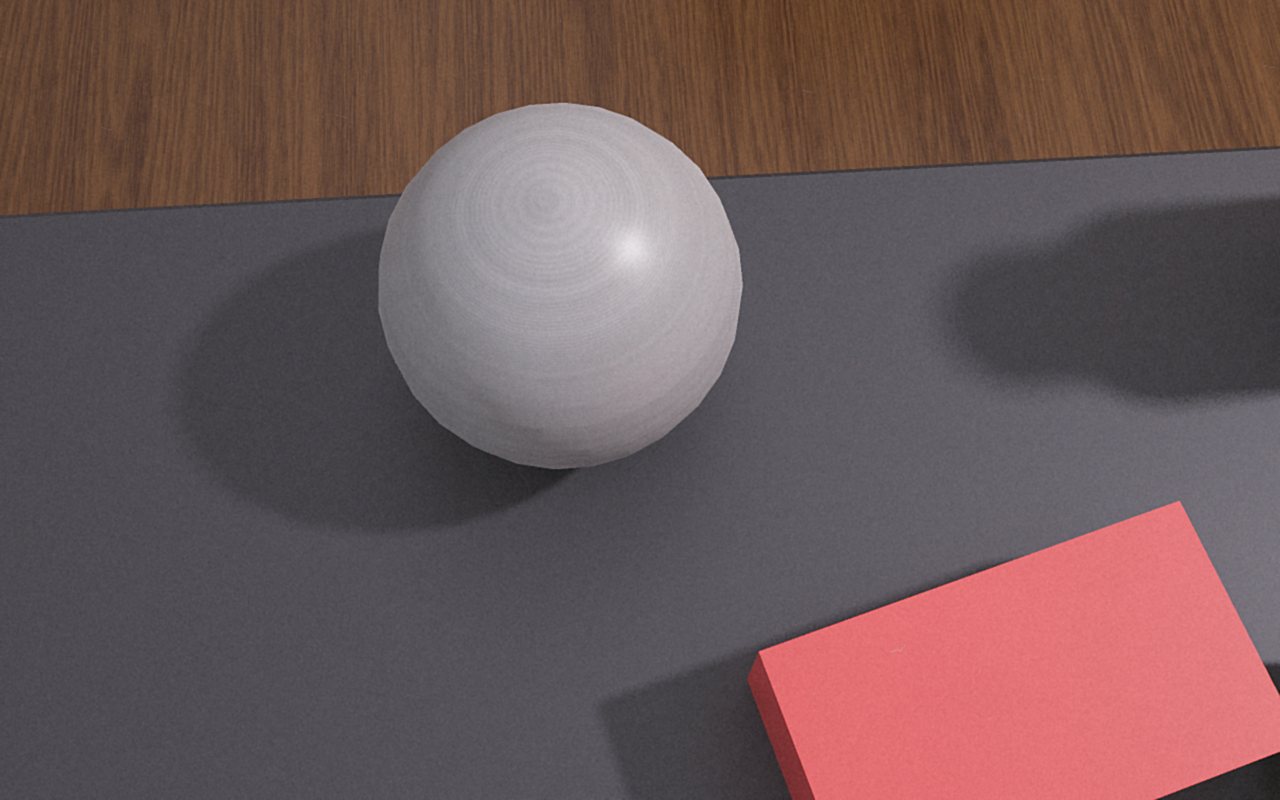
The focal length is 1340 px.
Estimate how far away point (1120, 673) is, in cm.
22.7
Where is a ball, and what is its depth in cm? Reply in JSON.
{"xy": [559, 286], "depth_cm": 21.6}
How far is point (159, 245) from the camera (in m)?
0.290
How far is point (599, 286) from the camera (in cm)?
21.6
